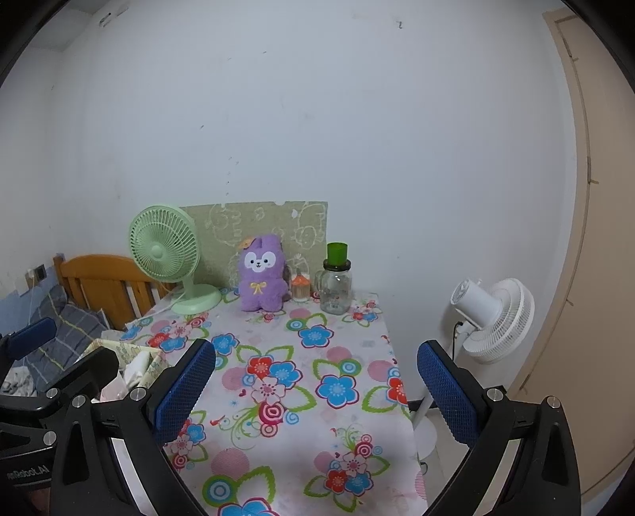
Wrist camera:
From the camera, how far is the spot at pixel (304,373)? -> About 0.469 meters from the camera.
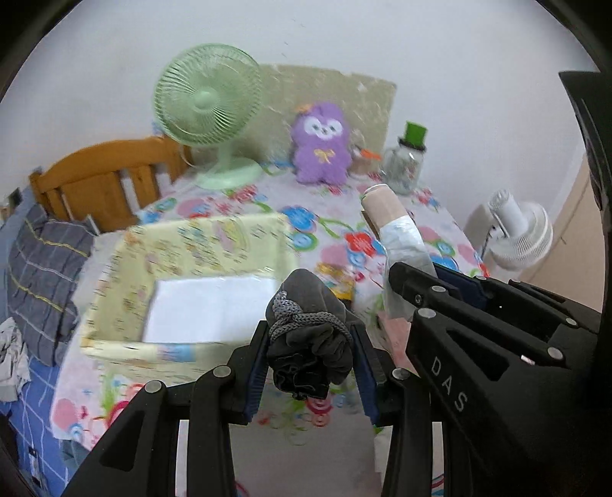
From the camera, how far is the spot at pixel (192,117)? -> About 0.331 meters from the camera.
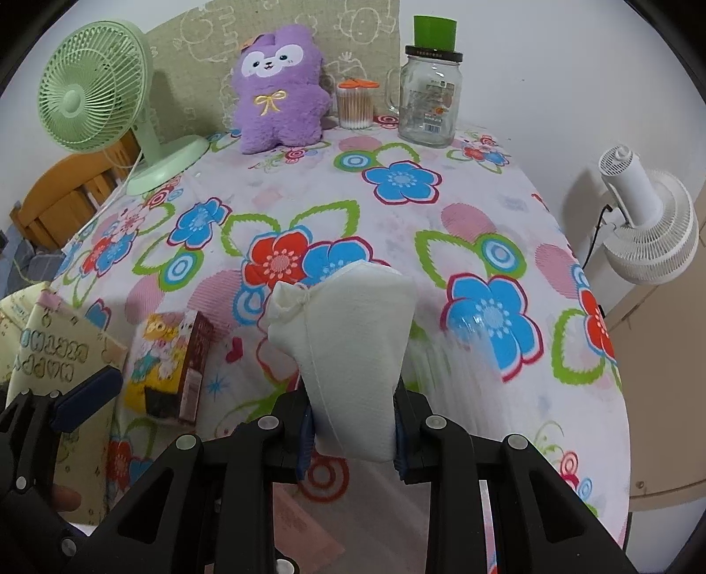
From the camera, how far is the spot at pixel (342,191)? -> About 0.260 meters from the camera.
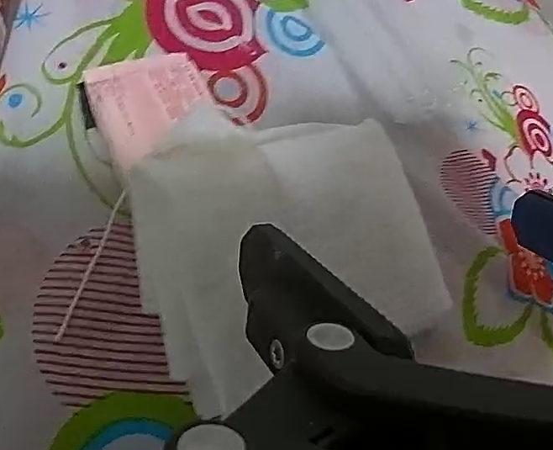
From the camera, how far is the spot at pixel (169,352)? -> About 0.145 meters from the camera.
